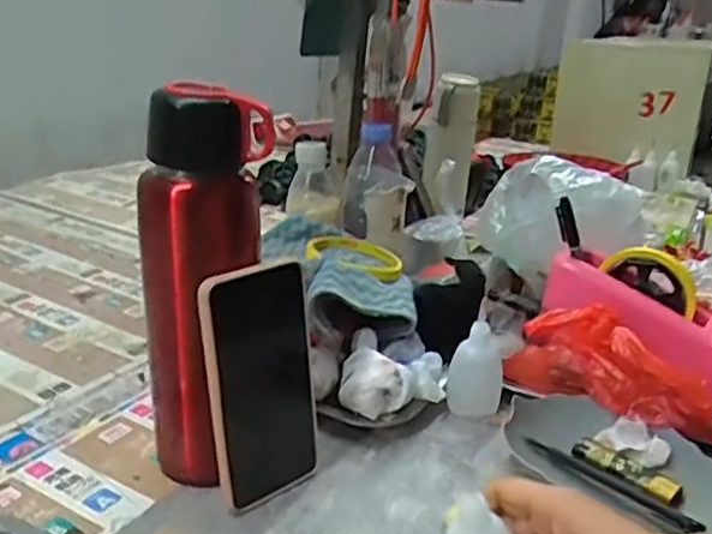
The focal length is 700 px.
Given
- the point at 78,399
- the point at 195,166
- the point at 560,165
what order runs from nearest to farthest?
the point at 195,166
the point at 78,399
the point at 560,165

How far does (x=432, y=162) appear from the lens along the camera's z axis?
41.60 inches

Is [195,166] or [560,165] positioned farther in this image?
[560,165]

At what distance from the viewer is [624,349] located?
552 millimetres

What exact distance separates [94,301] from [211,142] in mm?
406

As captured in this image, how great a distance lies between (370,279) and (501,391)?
0.15 m

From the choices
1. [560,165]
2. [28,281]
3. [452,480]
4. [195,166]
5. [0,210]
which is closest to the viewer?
[195,166]

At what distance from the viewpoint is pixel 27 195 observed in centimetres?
108.4

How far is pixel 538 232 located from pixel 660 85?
833mm

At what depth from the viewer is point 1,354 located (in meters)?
0.65

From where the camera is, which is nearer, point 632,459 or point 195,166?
point 195,166

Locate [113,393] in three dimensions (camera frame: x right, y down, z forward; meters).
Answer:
(-0.209, 0.109, 0.609)

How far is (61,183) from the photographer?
1.15 metres

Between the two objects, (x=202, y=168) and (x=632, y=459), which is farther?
(x=632, y=459)

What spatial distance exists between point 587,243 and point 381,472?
32.6cm

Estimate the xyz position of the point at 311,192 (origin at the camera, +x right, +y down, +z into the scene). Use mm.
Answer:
(-47, -79, 754)

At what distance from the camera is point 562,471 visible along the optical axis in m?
0.51

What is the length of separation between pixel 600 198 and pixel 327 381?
308 millimetres

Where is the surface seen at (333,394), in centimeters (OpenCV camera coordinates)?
(-1.8, 10.2, 56.1)

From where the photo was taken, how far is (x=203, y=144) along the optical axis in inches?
17.06

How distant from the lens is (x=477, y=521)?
0.36 metres

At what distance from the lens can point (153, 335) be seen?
0.47 metres

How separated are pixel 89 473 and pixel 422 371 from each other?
25.9cm
